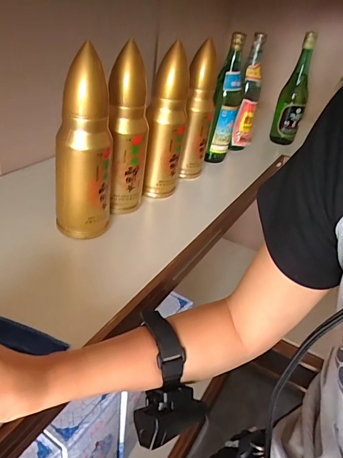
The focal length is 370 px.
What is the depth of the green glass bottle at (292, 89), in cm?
94.0
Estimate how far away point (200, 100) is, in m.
0.66
